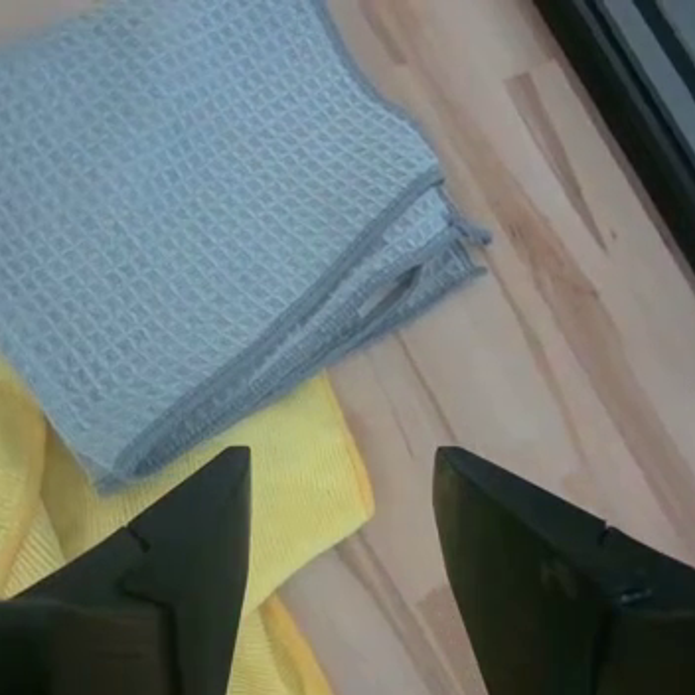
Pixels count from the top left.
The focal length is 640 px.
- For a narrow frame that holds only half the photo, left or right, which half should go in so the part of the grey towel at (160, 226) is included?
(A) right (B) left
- B
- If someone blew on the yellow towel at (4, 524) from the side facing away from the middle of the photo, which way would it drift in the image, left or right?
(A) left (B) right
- B
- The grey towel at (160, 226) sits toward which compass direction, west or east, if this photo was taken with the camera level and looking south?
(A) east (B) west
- A
